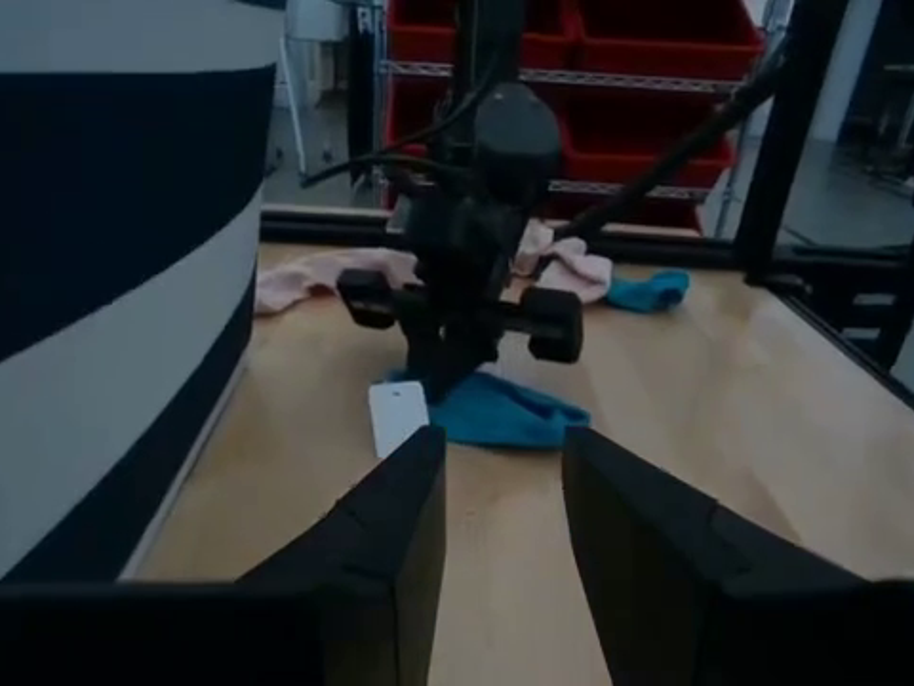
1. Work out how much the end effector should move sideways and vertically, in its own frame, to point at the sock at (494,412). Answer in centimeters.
right: 1.7, then down: 12.6
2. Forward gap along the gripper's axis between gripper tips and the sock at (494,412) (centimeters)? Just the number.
27.9
